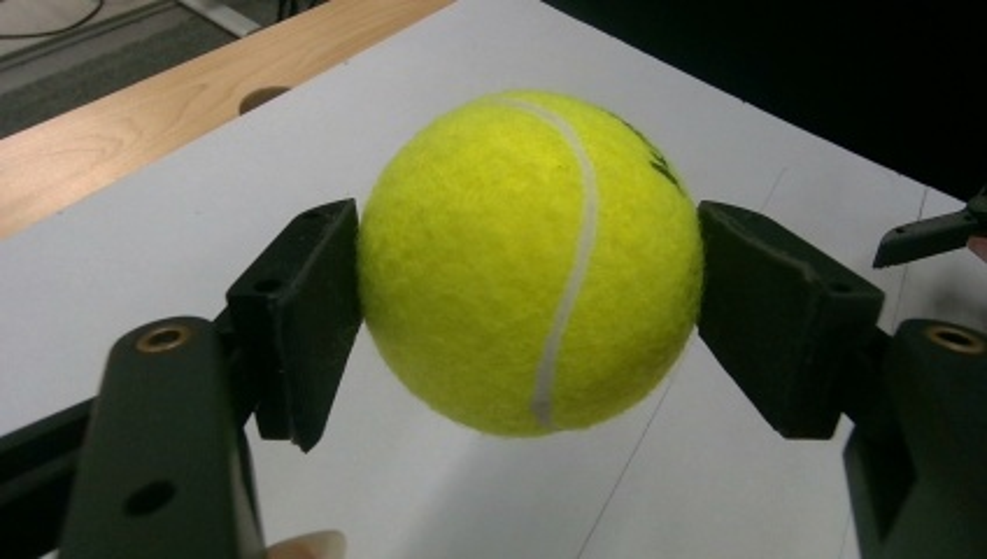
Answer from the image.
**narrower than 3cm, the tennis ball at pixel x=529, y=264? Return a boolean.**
False

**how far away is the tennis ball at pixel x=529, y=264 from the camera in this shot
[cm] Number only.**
6.6

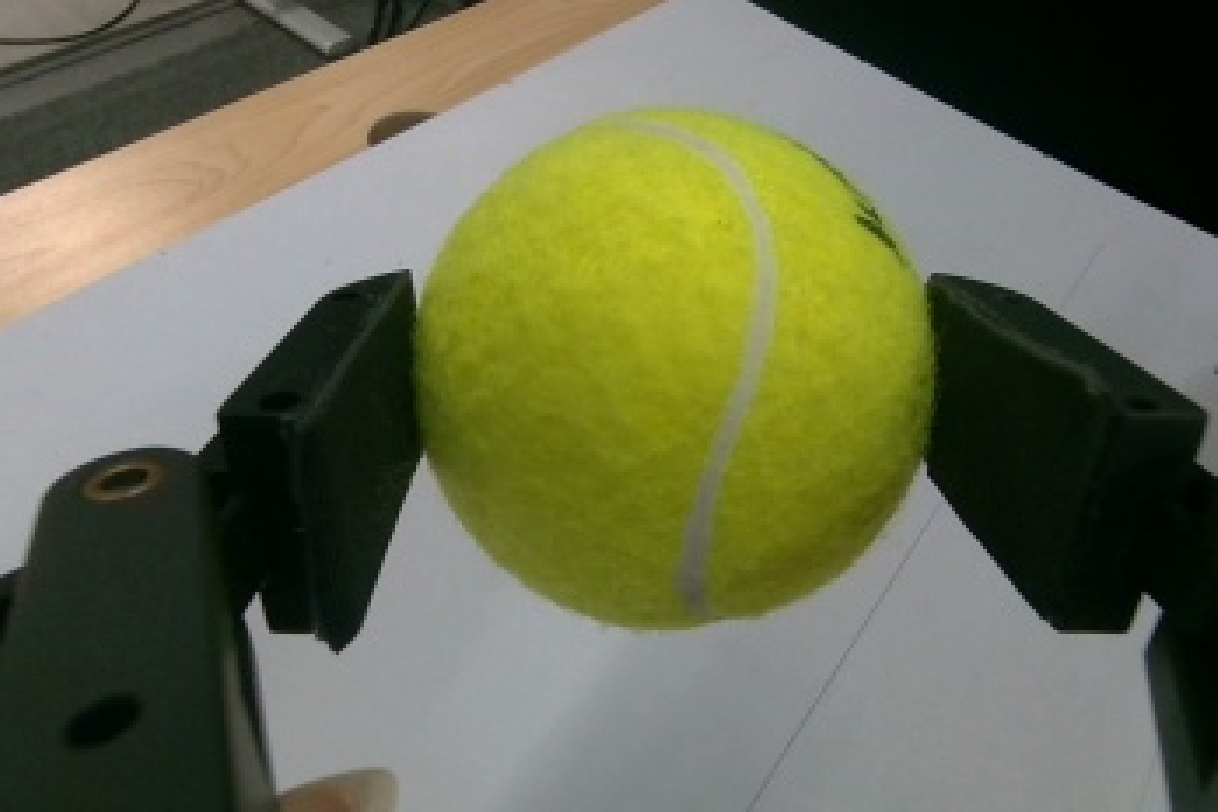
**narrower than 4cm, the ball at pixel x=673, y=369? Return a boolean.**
False

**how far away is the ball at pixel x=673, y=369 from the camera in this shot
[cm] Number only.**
6.6

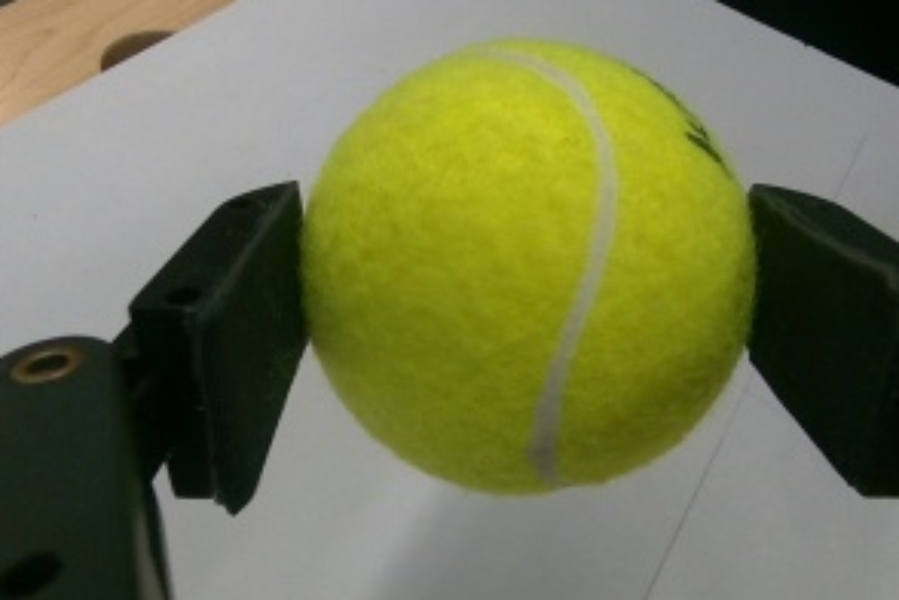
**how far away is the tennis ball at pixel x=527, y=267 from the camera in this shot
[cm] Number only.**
6.6

